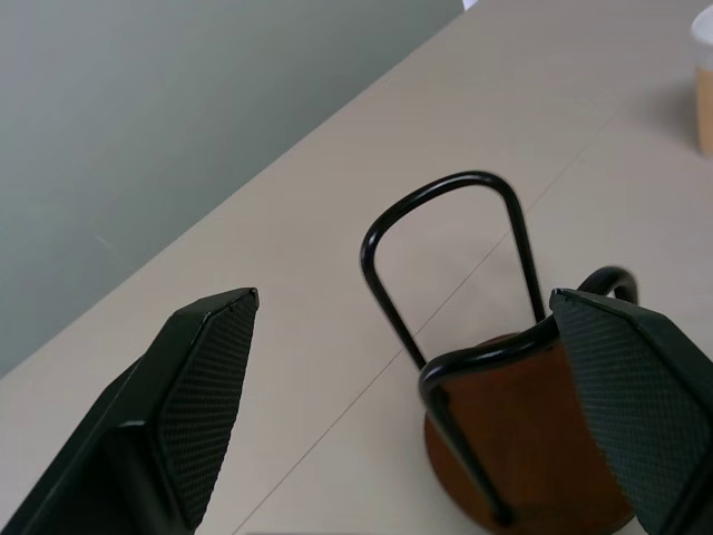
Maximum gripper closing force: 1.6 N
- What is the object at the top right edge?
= A cup or small container, partly in view
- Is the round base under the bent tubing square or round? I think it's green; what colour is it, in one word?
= Brown
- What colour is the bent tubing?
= Black
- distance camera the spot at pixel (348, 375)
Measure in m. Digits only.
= 0.297
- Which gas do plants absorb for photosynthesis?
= Carbon dioxide
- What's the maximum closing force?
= 1.6 N
